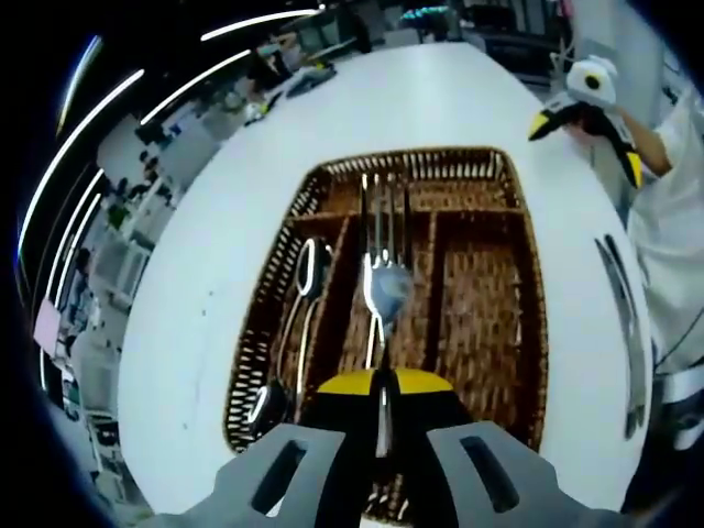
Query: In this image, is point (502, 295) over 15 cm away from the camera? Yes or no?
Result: yes
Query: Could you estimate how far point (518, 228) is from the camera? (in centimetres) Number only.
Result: 18.1
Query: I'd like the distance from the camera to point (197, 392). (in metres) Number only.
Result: 0.233
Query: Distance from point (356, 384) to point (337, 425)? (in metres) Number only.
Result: 0.028
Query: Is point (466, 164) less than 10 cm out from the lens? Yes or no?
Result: no
